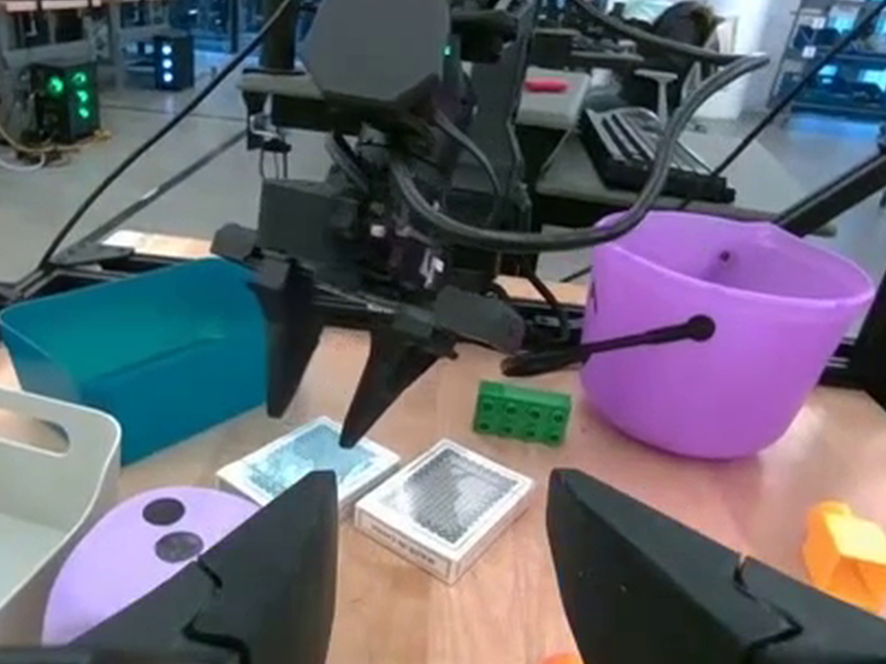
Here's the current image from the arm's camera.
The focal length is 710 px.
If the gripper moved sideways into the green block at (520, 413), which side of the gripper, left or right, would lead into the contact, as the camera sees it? Right
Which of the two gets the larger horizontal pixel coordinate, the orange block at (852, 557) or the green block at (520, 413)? The orange block
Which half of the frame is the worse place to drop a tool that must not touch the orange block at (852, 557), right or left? Right
